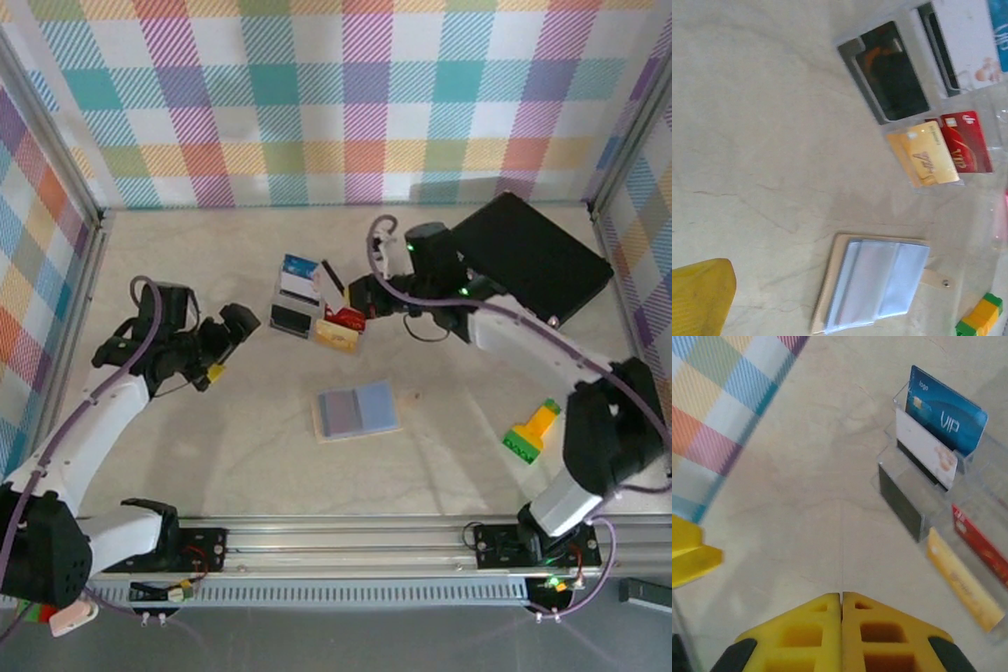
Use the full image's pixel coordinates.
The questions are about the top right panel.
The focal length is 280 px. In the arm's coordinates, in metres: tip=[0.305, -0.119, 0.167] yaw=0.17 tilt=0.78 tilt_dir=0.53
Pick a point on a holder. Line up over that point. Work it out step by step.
Holder: pixel (873, 283)
Where the gripper would land: (731, 187)
Error right in the image ≈ 0.133 m
Error up in the image ≈ -0.135 m
Image right, in the arm's axes = (cos(yaw), sin(yaw)) = (cos(0.17), sin(0.17)) = (0.986, 0.169)
Image up, in the arm's axes = (-sin(yaw), cos(yaw)) = (-0.169, 0.986)
Move = error right × image right + error up × image up = 0.133 × (0.986, 0.169) + (-0.135) × (-0.169, 0.986) = (0.154, -0.111) m
Target = tip + move = (0.305, -0.119) + (0.154, -0.111) = (0.459, -0.230) m
Distance to move = √(0.154² + (-0.111)²) = 0.190 m
Lined up already (within 0.02 m)? 0.190 ≥ 0.02, so no
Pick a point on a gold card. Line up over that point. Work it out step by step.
Gold card: pixel (926, 155)
Where the gripper would land: (731, 187)
Error right in the image ≈ 0.186 m
Error up in the image ≈ 0.007 m
Image right, in the arm's axes = (cos(yaw), sin(yaw)) = (cos(0.17), sin(0.17)) = (0.986, 0.169)
Image up, in the arm's axes = (-sin(yaw), cos(yaw)) = (-0.169, 0.986)
Move = error right × image right + error up × image up = 0.186 × (0.986, 0.169) + 0.007 × (-0.169, 0.986) = (0.182, 0.038) m
Target = tip + move = (0.305, -0.119) + (0.182, 0.038) = (0.487, -0.081) m
Distance to move = √(0.182² + 0.038²) = 0.186 m
Lined up already (within 0.02 m)? 0.186 ≥ 0.02, so no
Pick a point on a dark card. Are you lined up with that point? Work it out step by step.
Dark card: pixel (891, 70)
Where the gripper would land: (731, 187)
Error right in the image ≈ 0.124 m
Error up in the image ≈ 0.088 m
Image right, in the arm's axes = (cos(yaw), sin(yaw)) = (cos(0.17), sin(0.17)) = (0.986, 0.169)
Image up, in the arm's axes = (-sin(yaw), cos(yaw)) = (-0.169, 0.986)
Move = error right × image right + error up × image up = 0.124 × (0.986, 0.169) + 0.088 × (-0.169, 0.986) = (0.107, 0.108) m
Target = tip + move = (0.305, -0.119) + (0.107, 0.108) = (0.412, -0.011) m
Distance to move = √(0.107² + 0.108²) = 0.152 m
Lined up (within 0.02 m)? 0.152 ≥ 0.02, so no
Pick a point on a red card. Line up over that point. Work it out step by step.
Red card: pixel (968, 140)
Where the gripper would land: (731, 187)
Error right in the image ≈ 0.211 m
Error up in the image ≈ 0.024 m
Image right, in the arm's axes = (cos(yaw), sin(yaw)) = (cos(0.17), sin(0.17)) = (0.986, 0.169)
Image up, in the arm's axes = (-sin(yaw), cos(yaw)) = (-0.169, 0.986)
Move = error right × image right + error up × image up = 0.211 × (0.986, 0.169) + 0.024 × (-0.169, 0.986) = (0.204, 0.059) m
Target = tip + move = (0.305, -0.119) + (0.204, 0.059) = (0.509, -0.060) m
Distance to move = √(0.204² + 0.059²) = 0.212 m
Lined up already (within 0.02 m)? 0.212 ≥ 0.02, so no
